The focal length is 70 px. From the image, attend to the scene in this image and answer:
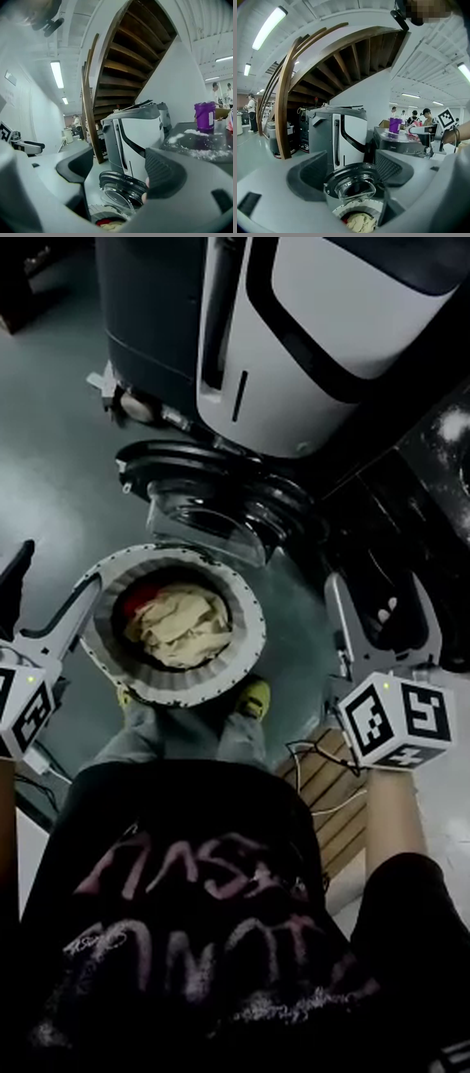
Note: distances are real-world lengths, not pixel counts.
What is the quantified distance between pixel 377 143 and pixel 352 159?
1.036 ft

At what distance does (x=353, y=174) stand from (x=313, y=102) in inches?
68.77

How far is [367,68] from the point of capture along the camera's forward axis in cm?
135.8

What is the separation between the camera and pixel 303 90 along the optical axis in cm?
103.1

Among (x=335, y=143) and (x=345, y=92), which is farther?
(x=345, y=92)

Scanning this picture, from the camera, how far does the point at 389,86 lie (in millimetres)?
1729

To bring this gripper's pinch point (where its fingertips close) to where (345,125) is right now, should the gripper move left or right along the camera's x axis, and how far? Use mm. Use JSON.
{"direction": "left", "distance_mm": 83}

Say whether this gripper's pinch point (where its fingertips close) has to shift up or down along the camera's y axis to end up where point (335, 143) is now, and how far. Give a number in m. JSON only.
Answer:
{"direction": "down", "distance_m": 0.207}

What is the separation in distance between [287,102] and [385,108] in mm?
2362

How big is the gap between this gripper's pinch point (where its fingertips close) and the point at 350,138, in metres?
0.56

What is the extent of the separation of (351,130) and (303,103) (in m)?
1.50

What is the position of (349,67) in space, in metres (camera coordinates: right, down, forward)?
(-0.070, -0.981, 1.196)

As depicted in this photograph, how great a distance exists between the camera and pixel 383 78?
1.71 meters

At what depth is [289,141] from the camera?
3.380 feet

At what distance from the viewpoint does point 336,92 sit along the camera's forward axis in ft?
6.17

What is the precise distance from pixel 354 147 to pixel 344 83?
1.63 m

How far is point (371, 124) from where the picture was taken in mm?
1853

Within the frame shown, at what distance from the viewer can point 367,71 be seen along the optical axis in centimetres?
148.8

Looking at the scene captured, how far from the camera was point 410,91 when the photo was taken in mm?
3003

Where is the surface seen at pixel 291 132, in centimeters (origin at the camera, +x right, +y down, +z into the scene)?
(-130.5, 34.3, 112.0)

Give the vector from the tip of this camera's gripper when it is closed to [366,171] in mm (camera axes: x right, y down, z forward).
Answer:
(89, 328, 283)

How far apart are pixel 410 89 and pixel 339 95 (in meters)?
3.46

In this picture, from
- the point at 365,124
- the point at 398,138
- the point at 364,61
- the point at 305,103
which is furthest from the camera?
the point at 305,103

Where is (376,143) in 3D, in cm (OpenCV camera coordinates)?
(23.9, 27.5, 66.4)

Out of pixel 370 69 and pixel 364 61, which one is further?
pixel 370 69

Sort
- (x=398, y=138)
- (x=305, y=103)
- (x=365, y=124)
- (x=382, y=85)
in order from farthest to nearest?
(x=382, y=85) > (x=305, y=103) > (x=365, y=124) > (x=398, y=138)
